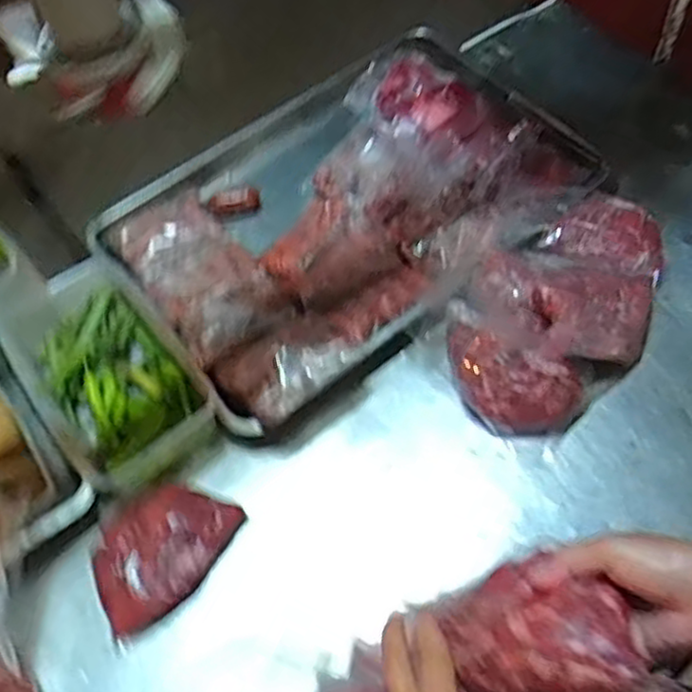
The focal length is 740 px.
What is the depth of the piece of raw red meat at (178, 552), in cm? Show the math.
Opposite edges: (219, 500), (114, 638)
Actual size: about 17.7 cm
Apparent size = sqrt((219 - 114)^2 + (638 - 500)^2) = 173 px
Depth = focal length * actual size / apparent size = 740 * 17.7 / 173 = 75.7 cm
